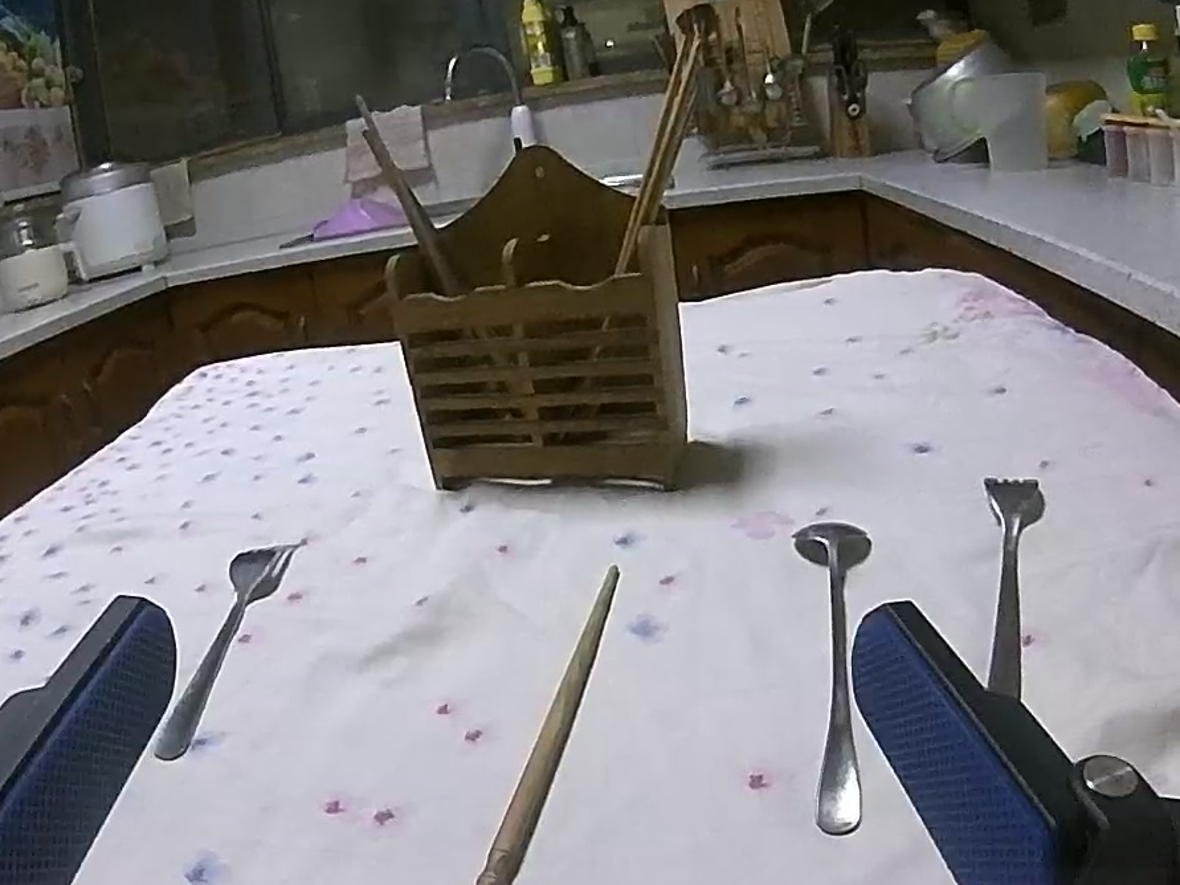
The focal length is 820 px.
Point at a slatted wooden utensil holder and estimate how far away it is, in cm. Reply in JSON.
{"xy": [554, 370], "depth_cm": 42.7}
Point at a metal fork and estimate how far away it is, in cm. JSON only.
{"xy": [1017, 501], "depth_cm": 32.5}
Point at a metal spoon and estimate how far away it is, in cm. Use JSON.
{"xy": [825, 543], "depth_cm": 33.5}
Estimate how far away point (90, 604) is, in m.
0.384
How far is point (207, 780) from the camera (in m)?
0.249
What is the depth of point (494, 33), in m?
2.053
